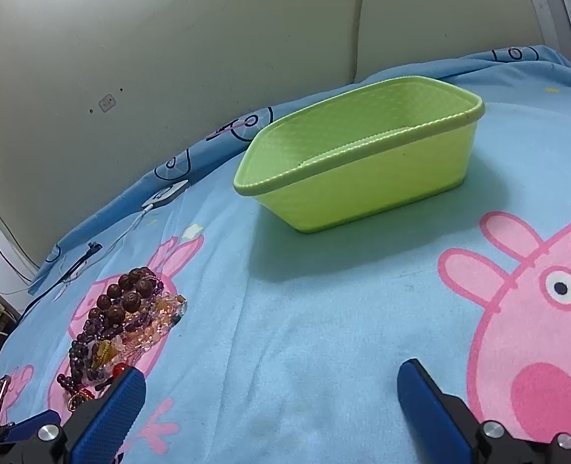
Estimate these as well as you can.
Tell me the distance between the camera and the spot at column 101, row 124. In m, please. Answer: 0.459 meters
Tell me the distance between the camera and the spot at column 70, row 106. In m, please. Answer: 0.432 meters
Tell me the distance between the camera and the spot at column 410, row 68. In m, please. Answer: 0.354 meters
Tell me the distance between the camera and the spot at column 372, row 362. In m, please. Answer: 0.116 meters
